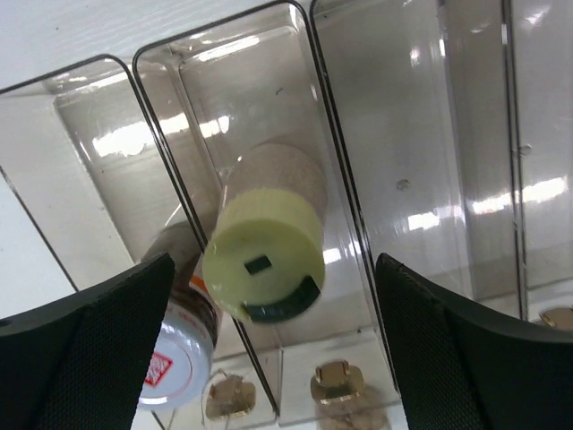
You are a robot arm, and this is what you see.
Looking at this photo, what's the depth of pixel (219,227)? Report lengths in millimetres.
130 millimetres
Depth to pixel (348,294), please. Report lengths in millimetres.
266 millimetres
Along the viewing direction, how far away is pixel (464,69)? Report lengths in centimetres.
20.6 centimetres
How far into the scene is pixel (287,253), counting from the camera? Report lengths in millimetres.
128 millimetres
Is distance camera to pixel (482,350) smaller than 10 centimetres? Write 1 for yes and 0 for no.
1
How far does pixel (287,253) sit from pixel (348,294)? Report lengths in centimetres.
15.2 centimetres
